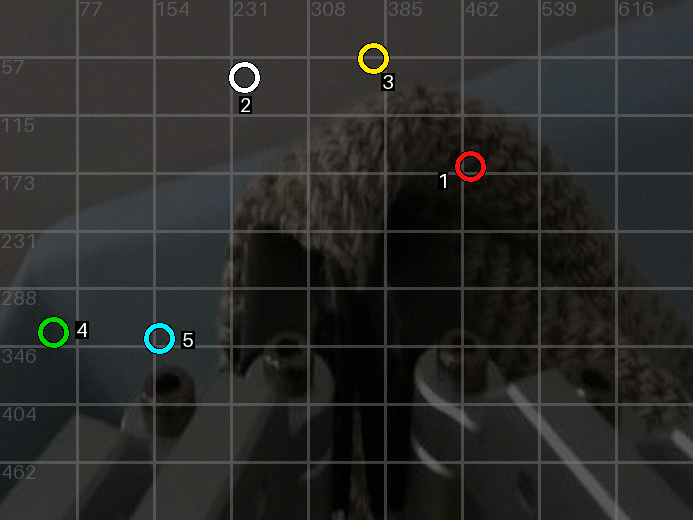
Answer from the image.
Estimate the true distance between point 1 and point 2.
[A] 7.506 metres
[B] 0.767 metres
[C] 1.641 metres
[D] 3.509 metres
[B]
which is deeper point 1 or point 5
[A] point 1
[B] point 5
[B]
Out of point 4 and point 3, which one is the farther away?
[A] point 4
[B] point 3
[A]
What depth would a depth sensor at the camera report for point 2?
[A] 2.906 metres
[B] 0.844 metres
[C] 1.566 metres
[B]
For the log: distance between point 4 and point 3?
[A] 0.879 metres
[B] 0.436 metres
[A]
